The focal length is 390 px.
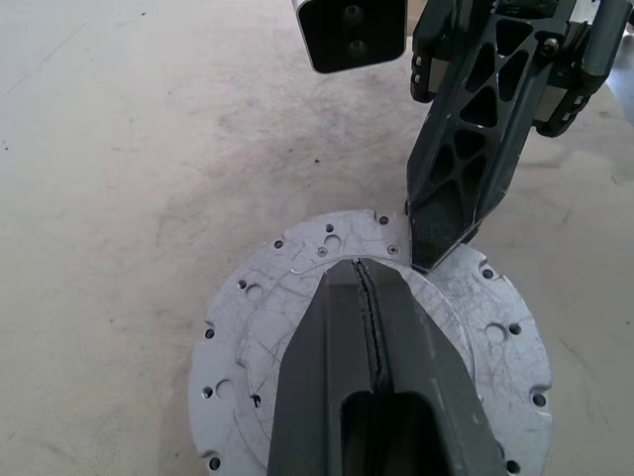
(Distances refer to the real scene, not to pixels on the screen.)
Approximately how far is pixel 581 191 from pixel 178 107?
207mm

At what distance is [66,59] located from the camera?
253 millimetres

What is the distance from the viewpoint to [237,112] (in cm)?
21.4

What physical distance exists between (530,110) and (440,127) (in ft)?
0.082

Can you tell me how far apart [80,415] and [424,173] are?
131mm

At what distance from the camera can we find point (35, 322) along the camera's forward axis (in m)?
0.144

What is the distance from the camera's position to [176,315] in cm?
13.8

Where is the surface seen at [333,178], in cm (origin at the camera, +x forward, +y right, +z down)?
(17.9, 0.7, -2.9)

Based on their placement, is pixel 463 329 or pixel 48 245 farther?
pixel 48 245

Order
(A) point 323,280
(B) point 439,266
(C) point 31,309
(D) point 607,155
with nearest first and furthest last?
(A) point 323,280 < (B) point 439,266 < (C) point 31,309 < (D) point 607,155

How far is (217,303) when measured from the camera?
12.9 centimetres

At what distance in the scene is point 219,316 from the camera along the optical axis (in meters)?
0.126

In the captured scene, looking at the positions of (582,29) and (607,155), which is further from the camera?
(607,155)

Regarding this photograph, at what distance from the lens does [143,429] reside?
0.384ft

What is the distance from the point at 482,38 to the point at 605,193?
0.102m

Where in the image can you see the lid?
(259, 338)

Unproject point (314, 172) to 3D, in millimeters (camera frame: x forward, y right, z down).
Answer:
(182, -1, -32)

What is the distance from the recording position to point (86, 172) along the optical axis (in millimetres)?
191
